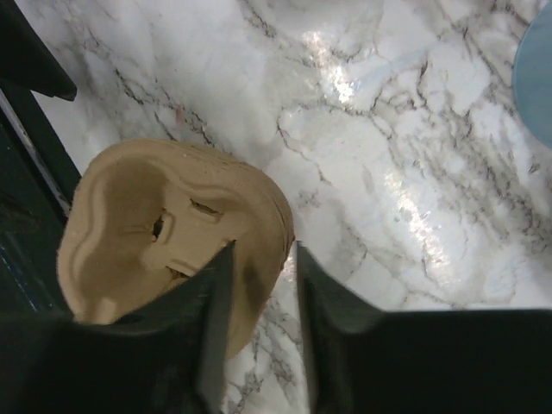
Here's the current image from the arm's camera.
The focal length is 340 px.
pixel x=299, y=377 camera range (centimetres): 25.5
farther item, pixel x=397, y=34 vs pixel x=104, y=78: pixel x=104, y=78
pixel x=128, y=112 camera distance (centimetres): 23.9
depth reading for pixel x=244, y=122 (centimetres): 22.8
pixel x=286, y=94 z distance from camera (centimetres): 22.1
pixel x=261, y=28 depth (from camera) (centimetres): 21.6
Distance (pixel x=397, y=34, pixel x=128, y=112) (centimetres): 18.6
